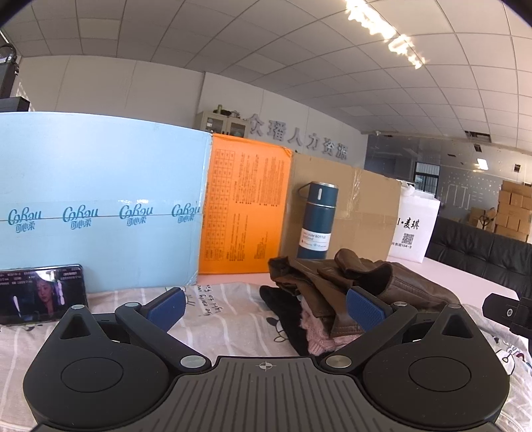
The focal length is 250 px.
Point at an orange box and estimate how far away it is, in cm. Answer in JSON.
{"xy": [246, 206], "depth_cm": 51.5}
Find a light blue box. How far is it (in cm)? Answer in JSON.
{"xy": [100, 199], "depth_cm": 28.6}
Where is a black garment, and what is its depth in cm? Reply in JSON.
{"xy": [286, 311], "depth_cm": 35.9}
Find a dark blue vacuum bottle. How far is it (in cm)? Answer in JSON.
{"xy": [318, 221], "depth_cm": 52.1}
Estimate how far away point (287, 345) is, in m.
0.301
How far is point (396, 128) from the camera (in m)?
4.764
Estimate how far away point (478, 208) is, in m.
4.943
